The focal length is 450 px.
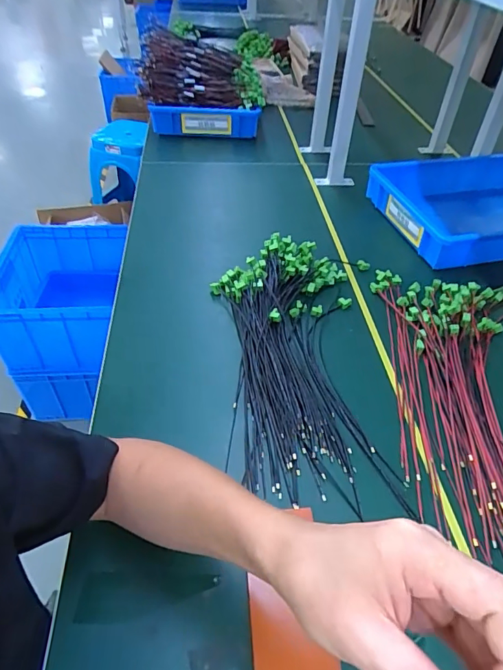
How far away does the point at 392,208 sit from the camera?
891mm

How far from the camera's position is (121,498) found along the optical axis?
37.6 centimetres

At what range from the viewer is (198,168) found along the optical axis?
100.7cm

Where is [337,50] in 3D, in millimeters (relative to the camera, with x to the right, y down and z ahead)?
(265, -875, 1375)

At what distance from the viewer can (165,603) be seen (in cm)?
40.9

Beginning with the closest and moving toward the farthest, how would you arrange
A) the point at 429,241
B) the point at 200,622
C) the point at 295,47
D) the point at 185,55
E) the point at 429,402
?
the point at 200,622 < the point at 429,402 < the point at 429,241 < the point at 185,55 < the point at 295,47

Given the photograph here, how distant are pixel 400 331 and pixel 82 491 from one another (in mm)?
492

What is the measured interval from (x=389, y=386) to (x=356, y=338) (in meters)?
0.09

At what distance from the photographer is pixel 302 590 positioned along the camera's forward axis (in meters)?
0.24

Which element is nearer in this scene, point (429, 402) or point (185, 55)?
point (429, 402)

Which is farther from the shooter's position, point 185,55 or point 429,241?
point 185,55

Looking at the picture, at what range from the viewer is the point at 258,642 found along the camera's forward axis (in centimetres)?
38.8

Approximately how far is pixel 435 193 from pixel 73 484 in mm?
945

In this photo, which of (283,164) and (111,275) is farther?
(111,275)

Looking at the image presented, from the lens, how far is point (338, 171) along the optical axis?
106.0cm

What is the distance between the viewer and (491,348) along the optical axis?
0.68 meters

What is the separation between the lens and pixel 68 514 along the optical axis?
1.260ft

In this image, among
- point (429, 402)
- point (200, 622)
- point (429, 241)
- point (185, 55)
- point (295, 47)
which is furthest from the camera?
point (295, 47)

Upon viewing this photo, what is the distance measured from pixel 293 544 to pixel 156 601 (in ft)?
0.73

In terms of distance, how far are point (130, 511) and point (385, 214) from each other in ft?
2.55

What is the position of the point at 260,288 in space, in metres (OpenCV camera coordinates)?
(0.014, -0.072, 0.696)

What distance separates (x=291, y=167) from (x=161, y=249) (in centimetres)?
44.3

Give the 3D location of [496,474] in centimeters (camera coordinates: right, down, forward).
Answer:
(28.2, 16.0, 51.6)
